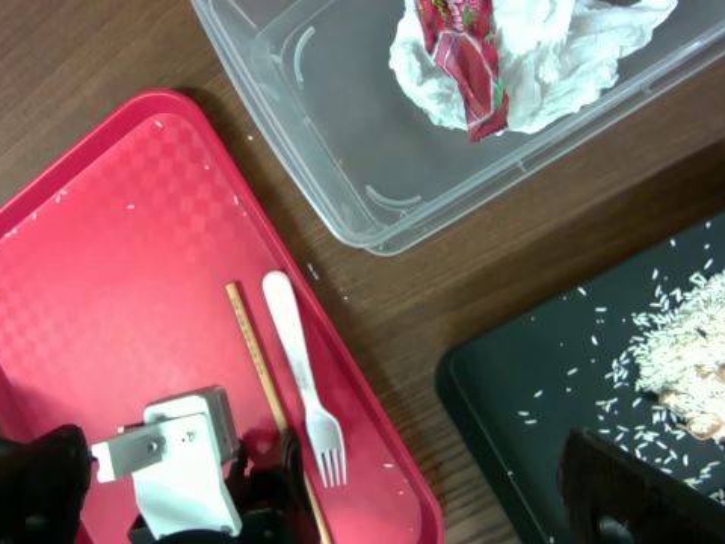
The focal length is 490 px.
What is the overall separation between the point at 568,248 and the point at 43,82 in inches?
17.21

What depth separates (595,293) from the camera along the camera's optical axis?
0.331 metres

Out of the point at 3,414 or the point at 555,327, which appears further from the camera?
the point at 3,414

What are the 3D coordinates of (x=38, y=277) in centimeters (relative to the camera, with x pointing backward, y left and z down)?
(-39.8, 27.8, 0.5)

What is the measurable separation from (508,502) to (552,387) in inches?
3.31

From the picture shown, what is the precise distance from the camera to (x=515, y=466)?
345mm

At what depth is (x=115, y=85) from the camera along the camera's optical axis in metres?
0.383

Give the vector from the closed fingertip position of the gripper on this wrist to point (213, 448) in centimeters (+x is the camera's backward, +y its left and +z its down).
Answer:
(-14.9, 6.8, 5.5)

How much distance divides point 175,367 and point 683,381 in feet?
1.164

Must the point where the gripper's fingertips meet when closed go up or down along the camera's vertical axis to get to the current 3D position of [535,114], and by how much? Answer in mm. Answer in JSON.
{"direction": "up", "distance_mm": 127}

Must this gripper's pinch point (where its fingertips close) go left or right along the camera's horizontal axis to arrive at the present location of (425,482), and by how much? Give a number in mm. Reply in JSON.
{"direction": "right", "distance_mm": 50}

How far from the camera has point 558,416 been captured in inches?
13.32

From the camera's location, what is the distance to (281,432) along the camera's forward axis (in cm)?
36.3

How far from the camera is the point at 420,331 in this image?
351mm

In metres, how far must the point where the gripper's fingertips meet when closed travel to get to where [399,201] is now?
0.269

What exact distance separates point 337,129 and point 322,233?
0.076 metres

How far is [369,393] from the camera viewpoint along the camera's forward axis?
344mm

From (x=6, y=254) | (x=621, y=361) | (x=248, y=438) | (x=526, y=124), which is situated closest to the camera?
(x=526, y=124)

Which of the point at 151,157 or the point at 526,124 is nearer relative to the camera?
the point at 526,124

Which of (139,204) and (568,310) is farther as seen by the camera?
(139,204)

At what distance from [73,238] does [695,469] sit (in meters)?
0.482

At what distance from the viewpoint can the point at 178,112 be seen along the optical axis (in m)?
0.368

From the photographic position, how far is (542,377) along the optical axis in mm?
339

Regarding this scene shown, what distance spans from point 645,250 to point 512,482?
0.177 metres

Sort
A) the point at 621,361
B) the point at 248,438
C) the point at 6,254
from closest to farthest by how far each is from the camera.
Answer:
the point at 621,361
the point at 248,438
the point at 6,254

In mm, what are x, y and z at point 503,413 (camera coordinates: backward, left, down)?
(-344, -96, 97)

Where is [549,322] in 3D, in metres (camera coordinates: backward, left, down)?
(-0.336, -0.123, 0.034)
